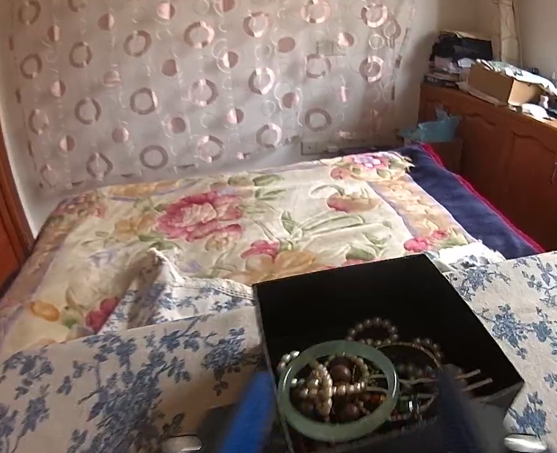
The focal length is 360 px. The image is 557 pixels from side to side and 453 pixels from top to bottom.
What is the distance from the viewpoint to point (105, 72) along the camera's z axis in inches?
65.05

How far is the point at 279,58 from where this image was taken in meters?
1.824

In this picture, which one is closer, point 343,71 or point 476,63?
point 476,63

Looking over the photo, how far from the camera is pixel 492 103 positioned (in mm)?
1450

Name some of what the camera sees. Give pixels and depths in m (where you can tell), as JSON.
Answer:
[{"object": "black open box", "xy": [478, 347], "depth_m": 0.182}, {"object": "floral quilt", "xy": [248, 224], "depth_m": 1.015}, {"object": "green jade bangle", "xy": [337, 422]}]

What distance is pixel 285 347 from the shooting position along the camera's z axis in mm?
245

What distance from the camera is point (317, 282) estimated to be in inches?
9.47

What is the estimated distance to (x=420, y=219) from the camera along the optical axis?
96.9cm

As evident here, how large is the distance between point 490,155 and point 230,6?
152.2 centimetres

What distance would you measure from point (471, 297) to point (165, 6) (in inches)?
76.17

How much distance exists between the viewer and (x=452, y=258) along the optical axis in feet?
2.483

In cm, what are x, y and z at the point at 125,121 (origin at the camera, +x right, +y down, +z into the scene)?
(-85.1, -58.5, 180.4)

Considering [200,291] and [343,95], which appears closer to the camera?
[200,291]

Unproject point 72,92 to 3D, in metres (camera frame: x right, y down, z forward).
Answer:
(-1.146, -0.752, 1.648)

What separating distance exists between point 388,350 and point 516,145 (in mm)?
1565

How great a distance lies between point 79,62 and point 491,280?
2055mm

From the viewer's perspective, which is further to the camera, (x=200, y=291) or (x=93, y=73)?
(x=93, y=73)

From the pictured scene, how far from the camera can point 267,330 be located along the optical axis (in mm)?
244
